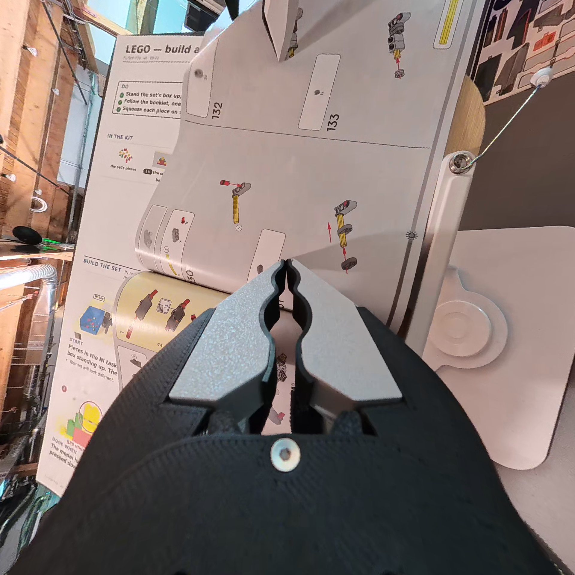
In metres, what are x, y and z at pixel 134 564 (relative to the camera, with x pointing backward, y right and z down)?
(-0.037, -0.023, 0.042)

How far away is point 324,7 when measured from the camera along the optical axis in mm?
169

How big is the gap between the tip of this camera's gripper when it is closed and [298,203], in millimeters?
40

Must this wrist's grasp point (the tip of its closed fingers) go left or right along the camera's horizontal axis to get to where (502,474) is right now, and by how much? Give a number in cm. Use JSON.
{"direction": "right", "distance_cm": 20.2}

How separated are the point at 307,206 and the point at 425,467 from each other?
0.139 meters

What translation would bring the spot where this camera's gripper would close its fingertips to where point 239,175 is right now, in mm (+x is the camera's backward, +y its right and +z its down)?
(-16, -34, -63)

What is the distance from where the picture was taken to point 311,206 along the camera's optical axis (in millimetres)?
154

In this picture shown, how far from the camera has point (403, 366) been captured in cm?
7.2

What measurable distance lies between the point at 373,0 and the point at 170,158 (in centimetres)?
17.4

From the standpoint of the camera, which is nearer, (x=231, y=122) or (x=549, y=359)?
(x=231, y=122)

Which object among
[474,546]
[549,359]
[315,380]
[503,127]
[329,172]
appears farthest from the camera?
[503,127]

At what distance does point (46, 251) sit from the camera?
4.321 m

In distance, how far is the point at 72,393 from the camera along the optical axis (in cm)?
22.6

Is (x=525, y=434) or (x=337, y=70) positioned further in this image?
(x=525, y=434)

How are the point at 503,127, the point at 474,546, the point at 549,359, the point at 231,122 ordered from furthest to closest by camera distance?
the point at 503,127 > the point at 549,359 > the point at 231,122 > the point at 474,546

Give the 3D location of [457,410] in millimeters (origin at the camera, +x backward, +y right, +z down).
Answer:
(-61, 43, 31)

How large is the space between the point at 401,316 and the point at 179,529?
126 millimetres

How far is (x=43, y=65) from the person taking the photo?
4.555m

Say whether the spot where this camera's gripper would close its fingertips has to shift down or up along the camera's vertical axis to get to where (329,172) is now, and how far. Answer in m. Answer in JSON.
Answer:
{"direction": "up", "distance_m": 0.059}

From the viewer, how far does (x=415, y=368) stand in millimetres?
71

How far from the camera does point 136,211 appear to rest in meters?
0.206

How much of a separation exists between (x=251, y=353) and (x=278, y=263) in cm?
5.9

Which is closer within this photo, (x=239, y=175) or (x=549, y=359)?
(x=239, y=175)

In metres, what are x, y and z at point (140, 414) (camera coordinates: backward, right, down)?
(-0.060, -0.036, 0.032)

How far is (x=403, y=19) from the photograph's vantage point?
0.156m

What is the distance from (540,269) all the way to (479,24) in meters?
0.203

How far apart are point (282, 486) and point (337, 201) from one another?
0.470 feet
